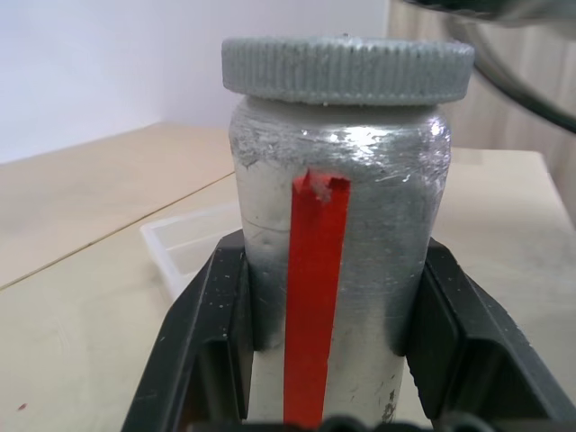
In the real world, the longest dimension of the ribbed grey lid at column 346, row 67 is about 45 mm.
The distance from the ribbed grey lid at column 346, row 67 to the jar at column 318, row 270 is 33 mm.
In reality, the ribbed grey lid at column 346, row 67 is 10 mm wide.
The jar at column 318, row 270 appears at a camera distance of 61 mm.
